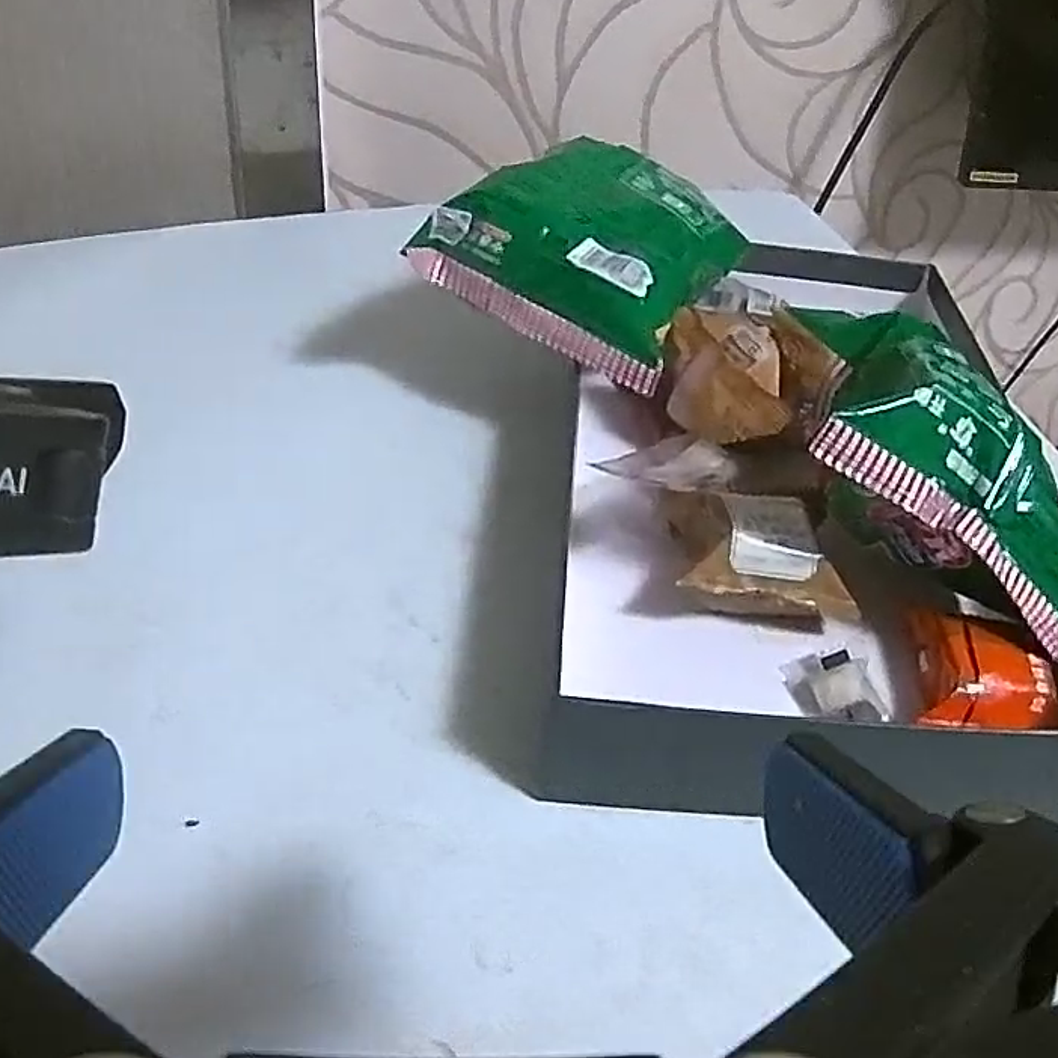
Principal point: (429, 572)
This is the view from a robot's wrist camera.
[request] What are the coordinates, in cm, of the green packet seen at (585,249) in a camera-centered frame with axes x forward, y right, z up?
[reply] (39.8, 5.1, 8.4)
